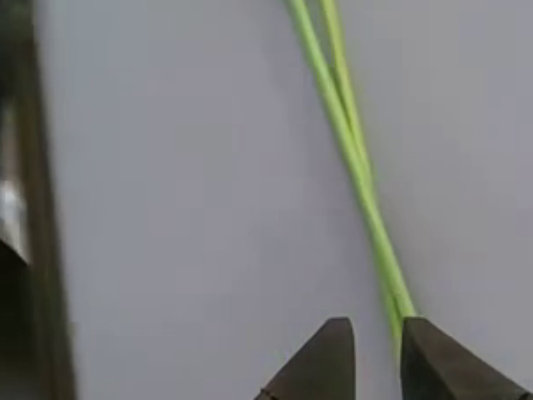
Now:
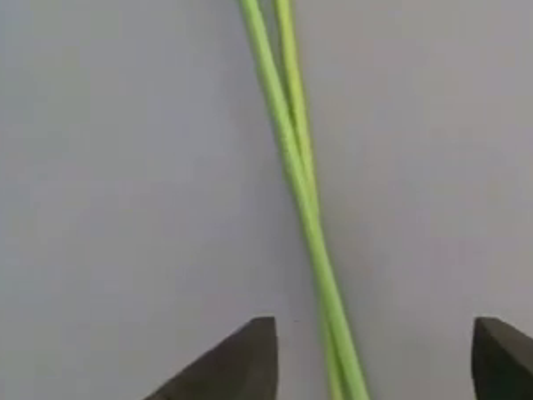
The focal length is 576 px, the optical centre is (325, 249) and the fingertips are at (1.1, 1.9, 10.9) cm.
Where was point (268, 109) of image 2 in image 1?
[325, 110]
